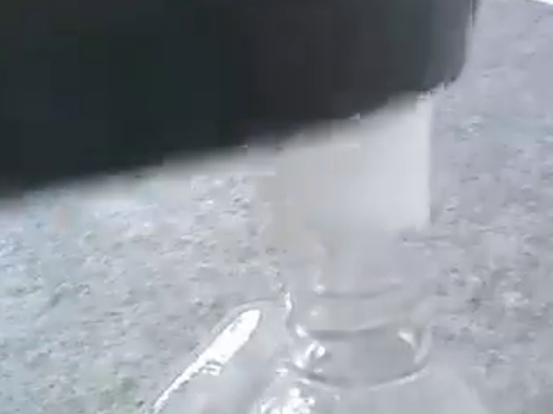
Camera-to-spot at pixel (132, 409) range? [millimetres] Digits only.
300
Which is more close to camera, the spot at pixel (9, 295) or the spot at pixel (253, 55)?
spot at pixel (253, 55)
More than 210 millimetres between the camera and the spot at pixel (262, 248)?
Yes
The spot at pixel (202, 23) further away than the spot at pixel (162, 227)?
No
How far off is the spot at pixel (262, 248) from the spot at pixel (60, 255)? [millimetres] Digits only.
93
From the camera, how far is the spot at pixel (60, 255)? [millimetres] Digits only.
380
Let me check the distance from the spot at pixel (162, 227) to the spot at pixel (253, 55). [millimetres] Digits only.
279
Q: distance between the spot at pixel (132, 409) and the spot at pixel (202, 23)? [millimetres] Digits only.
224
